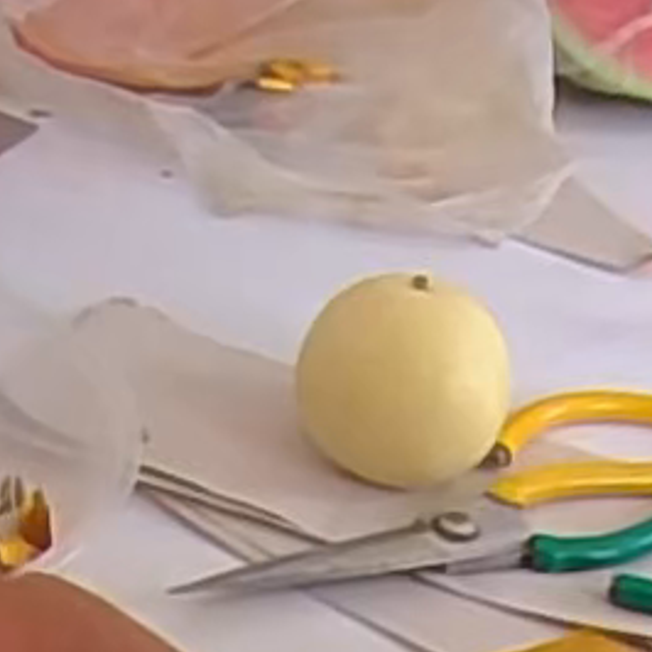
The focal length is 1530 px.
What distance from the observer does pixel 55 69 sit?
636 millimetres

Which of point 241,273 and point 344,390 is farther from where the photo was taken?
point 241,273

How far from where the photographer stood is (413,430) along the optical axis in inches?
17.66

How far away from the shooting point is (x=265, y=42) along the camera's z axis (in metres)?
0.618

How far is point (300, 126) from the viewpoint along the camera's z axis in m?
0.613

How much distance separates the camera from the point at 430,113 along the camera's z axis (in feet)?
2.026

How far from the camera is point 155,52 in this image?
0.642m

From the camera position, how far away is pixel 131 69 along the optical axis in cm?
64.2

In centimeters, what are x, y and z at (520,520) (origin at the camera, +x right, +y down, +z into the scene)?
(5.6, 5.6, 44.8)

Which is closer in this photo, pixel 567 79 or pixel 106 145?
pixel 106 145

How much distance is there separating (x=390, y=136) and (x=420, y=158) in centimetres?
1.5

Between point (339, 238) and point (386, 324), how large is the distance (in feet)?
0.466

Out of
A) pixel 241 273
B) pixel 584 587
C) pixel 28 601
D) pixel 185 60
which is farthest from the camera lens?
pixel 185 60

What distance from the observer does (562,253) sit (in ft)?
1.939

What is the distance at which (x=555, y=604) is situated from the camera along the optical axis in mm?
427

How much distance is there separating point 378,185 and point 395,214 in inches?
1.22

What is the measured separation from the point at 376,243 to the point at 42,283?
0.416ft

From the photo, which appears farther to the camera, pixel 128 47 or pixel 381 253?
pixel 128 47

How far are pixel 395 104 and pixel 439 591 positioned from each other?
25.1cm

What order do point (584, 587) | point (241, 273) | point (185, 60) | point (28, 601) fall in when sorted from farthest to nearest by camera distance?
point (185, 60), point (241, 273), point (584, 587), point (28, 601)

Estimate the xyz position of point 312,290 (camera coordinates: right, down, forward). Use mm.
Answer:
(-5, -13, 577)

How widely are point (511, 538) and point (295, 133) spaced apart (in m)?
0.230

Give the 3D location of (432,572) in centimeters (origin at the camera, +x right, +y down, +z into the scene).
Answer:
(2.9, 6.8, 42.6)
